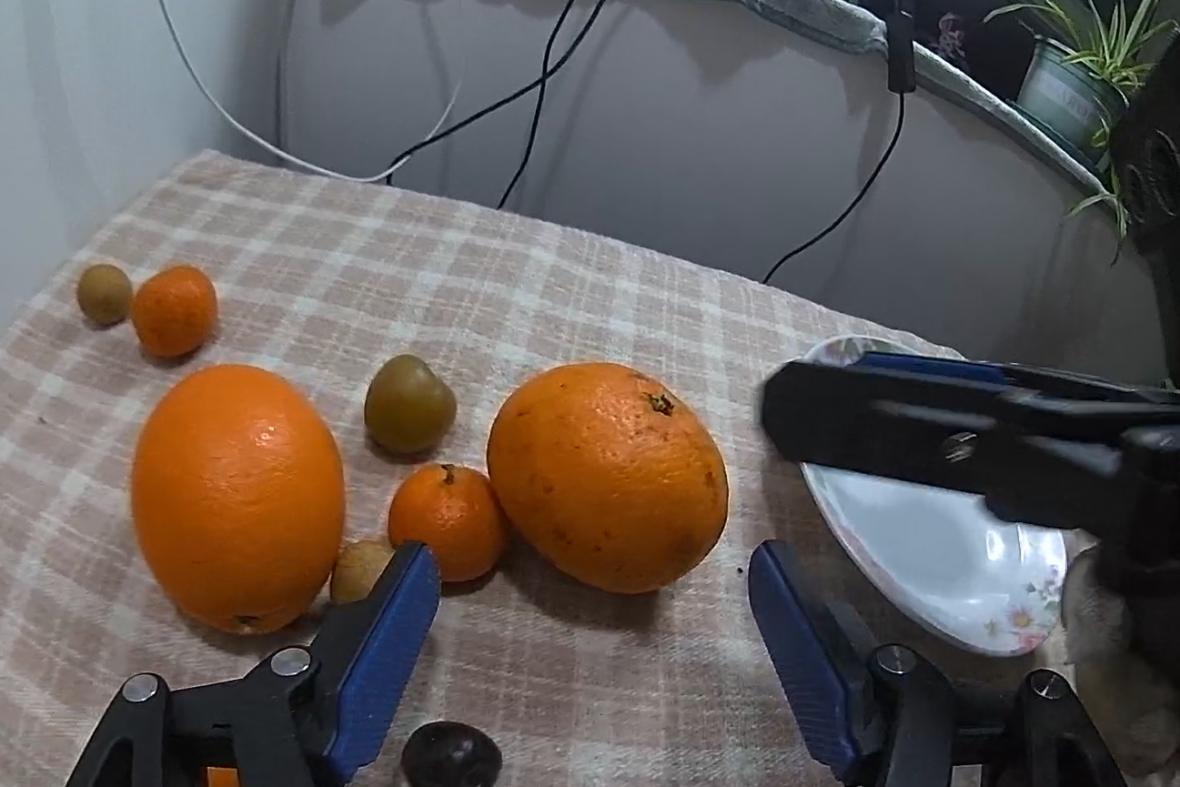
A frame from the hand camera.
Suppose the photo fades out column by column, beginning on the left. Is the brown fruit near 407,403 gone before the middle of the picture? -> yes
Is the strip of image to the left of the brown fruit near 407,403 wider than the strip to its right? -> no
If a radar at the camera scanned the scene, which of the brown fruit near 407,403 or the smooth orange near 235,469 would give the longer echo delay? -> the brown fruit
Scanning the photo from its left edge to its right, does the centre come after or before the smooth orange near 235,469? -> after
